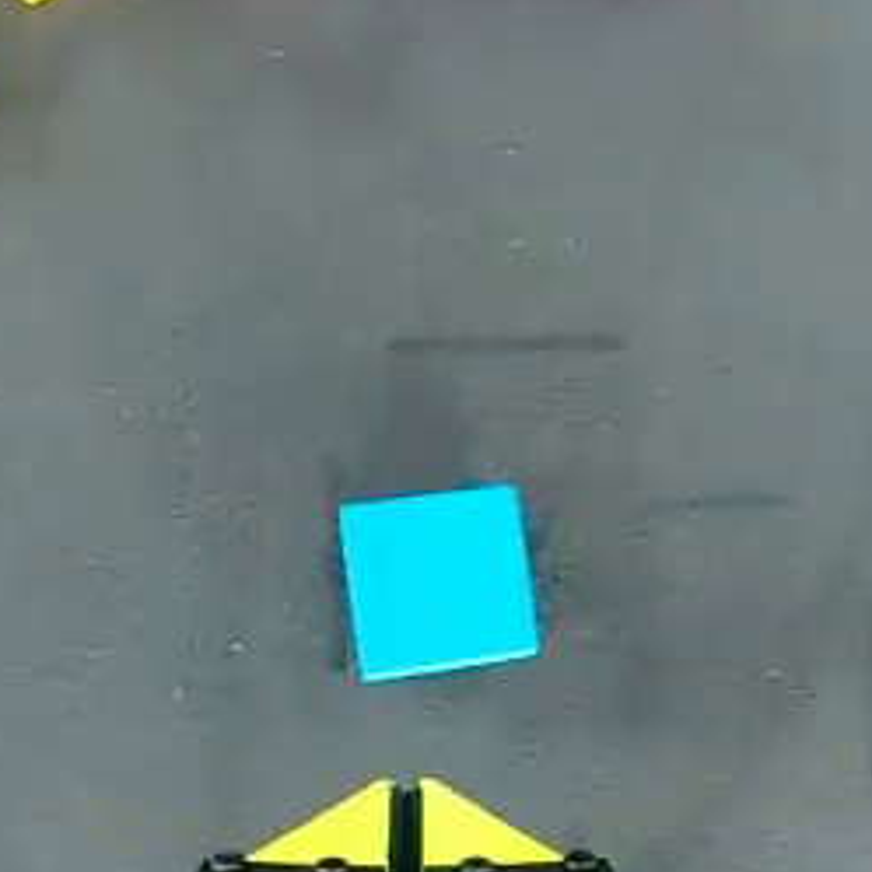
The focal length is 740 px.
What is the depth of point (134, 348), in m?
0.15
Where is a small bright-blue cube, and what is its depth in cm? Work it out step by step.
Location: (436, 562)
Endpoints: (347, 595), (531, 568)
Span in the image = √((531 − 347)² + (595 − 568)²) = 186 px
Physical span ≈ 3.1 cm
Distance = focal length × physical span / span in the image = 740 × 3.1 / 186 = 12.3 cm
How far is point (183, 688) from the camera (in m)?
0.14
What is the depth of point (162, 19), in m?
0.16
